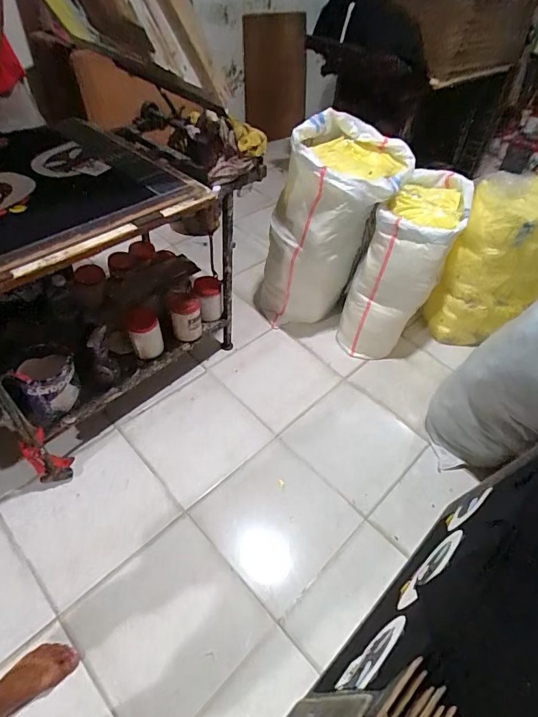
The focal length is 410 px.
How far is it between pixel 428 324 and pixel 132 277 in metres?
1.326

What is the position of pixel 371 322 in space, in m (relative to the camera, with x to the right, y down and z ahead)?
(0.414, -0.148, 1.652)

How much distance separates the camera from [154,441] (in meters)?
1.442

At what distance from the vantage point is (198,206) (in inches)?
43.00

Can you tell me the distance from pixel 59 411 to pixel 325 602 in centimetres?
95.2

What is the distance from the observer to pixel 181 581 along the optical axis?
115.4cm

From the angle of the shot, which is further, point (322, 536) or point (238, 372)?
point (238, 372)

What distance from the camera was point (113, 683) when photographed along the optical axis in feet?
3.289

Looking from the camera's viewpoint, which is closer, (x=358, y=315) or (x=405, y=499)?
(x=405, y=499)

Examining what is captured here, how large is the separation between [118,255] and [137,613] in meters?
1.243

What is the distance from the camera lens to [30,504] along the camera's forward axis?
1273mm

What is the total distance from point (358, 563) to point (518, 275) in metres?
1.276

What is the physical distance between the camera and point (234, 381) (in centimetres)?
167.6

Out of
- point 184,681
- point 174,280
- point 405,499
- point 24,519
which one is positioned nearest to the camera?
point 184,681

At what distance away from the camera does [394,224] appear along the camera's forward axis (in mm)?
1414

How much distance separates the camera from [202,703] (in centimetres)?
98.7

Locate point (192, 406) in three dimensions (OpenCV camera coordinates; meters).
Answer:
(-0.289, 0.179, 1.556)

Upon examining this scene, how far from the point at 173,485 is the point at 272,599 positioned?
17.85 inches

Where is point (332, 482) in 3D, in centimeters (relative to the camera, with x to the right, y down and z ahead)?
(21.8, 42.2, 140.7)

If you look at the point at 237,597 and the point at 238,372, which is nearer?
the point at 237,597

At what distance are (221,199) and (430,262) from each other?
74.0 centimetres

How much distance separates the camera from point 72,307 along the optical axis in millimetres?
1503

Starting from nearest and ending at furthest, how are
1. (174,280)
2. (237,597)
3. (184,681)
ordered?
(184,681)
(237,597)
(174,280)
